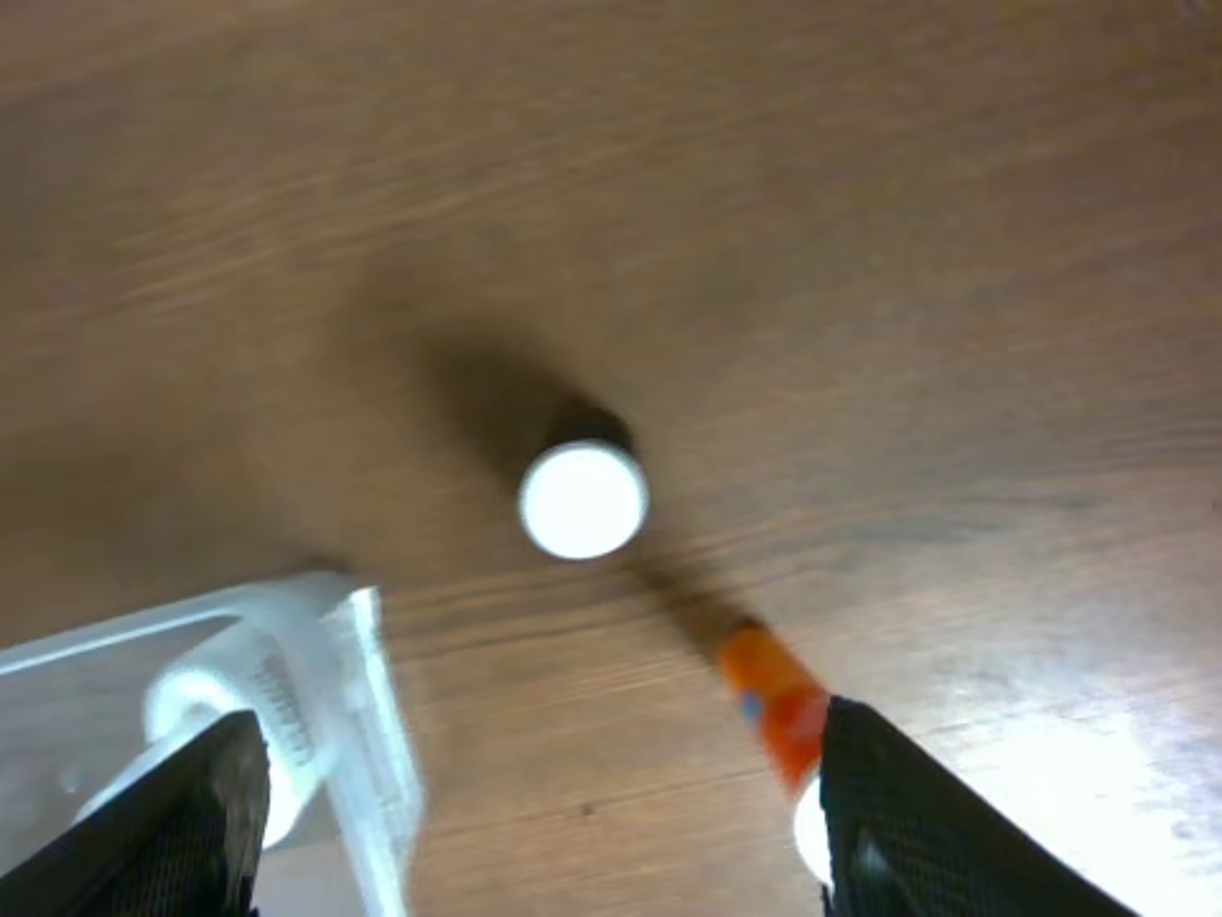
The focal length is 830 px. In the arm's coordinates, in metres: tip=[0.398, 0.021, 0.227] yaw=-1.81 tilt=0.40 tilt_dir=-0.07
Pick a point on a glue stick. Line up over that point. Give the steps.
Glue stick: pixel (772, 701)
Going straight down, the gripper lands at: (556, 526)
Gap right in the image ≈ 0.070 m
Gap up in the image ≈ -0.046 m
Image right, in the arm's axes = (cos(yaw), sin(yaw)) = (cos(-1.81), sin(-1.81)) = (-0.237, -0.972)
Image up, in the arm's axes = (-sin(yaw), cos(yaw)) = (0.972, -0.237)
Move = gap right · image right + gap up · image up = 0.070 · (-0.237, -0.972) + (-0.046) · (0.972, -0.237) = (-0.061, -0.057) m
New position = tip + move = (0.398, 0.021) + (-0.061, -0.057) = (0.337, -0.036) m
Length of the move = √((-0.061)² + (-0.057)²) = 0.083 m
Already lined up (within 0.02 m)? 0.083 ≥ 0.02, so no
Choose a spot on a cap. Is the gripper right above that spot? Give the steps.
Cap: pixel (584, 500)
Going straight down, the gripper lands at: (556, 526)
Gap right in the image ≈ 0.010 m
Gap up in the image ≈ 0.020 m
Image right, in the arm's axes = (cos(yaw), sin(yaw)) = (cos(-1.81), sin(-1.81)) = (-0.237, -0.972)
Image up, in the arm's axes = (-sin(yaw), cos(yaw)) = (0.972, -0.237)
Move = gap right · image right + gap up · image up = 0.010 · (-0.237, -0.972) + 0.020 · (0.972, -0.237) = (0.017, -0.014) m
New position = tip + move = (0.398, 0.021) + (0.017, -0.014) = (0.415, 0.007) m
Length of the move = √(0.017² + (-0.014)²) = 0.022 m
Lined up (within 0.02 m)? 0.022 ≥ 0.02, so no
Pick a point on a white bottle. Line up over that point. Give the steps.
White bottle: pixel (288, 732)
Going straight down, the gripper lands at: (556, 526)
Gap right in the image ≈ -0.077 m
Gap up in the image ≈ -0.053 m
Image right, in the arm's axes = (cos(yaw), sin(yaw)) = (cos(-1.81), sin(-1.81)) = (-0.237, -0.972)
Image up, in the arm's axes = (-sin(yaw), cos(yaw)) = (0.972, -0.237)
Move = gap right · image right + gap up · image up = -0.077 · (-0.237, -0.972) + (-0.053) · (0.972, -0.237) = (-0.033, 0.087) m
New position = tip + move = (0.398, 0.021) + (-0.033, 0.087) = (0.365, 0.108) m
Length of the move = √((-0.033)² + 0.087²) = 0.093 m
Already lined up (within 0.02 m)? 0.093 ≥ 0.02, so no
